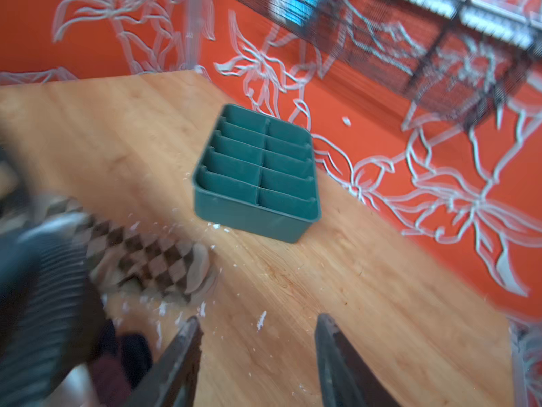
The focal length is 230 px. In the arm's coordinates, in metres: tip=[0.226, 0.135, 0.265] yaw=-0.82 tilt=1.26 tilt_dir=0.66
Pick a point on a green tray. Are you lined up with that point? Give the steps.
Green tray: at (251, 216)
Where the gripper would land if lowered vertically: (203, 400)
Gap right in the picture ≈ 0.041 m
Gap up in the picture ≈ 0.231 m
Picture right, in the arm's axes = (cos(yaw), sin(yaw)) = (cos(-0.82), sin(-0.82)) = (0.682, -0.731)
Picture up, in the arm's axes = (-sin(yaw), cos(yaw)) = (0.731, 0.682)
Move = gap right × picture right + gap up × picture up = 0.041 × (0.682, -0.731) + 0.231 × (0.731, 0.682) = (0.197, 0.128) m
New position = tip + move = (0.226, 0.135) + (0.197, 0.128) = (0.423, 0.263) m
Length of the move = √(0.197² + 0.128²) = 0.235 m
Lined up (within 0.02 m)? 0.235 ≥ 0.02, so no
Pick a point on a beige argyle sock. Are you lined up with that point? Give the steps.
Beige argyle sock: at (152, 253)
Where the gripper would land if lowered vertically: (203, 400)
Gap right in the picture ≈ -0.105 m
Gap up in the picture ≈ 0.164 m
Picture right, in the arm's axes = (cos(yaw), sin(yaw)) = (cos(-0.82), sin(-0.82)) = (0.682, -0.731)
Picture up, in the arm's axes = (-sin(yaw), cos(yaw)) = (0.731, 0.682)
Move = gap right × picture right + gap up × picture up = -0.105 × (0.682, -0.731) + 0.164 × (0.731, 0.682) = (0.048, 0.189) m
New position = tip + move = (0.226, 0.135) + (0.048, 0.189) = (0.274, 0.324) m
Length of the move = √(0.048² + 0.189²) = 0.195 m
Lined up (within 0.02 m)? 0.195 ≥ 0.02, so no
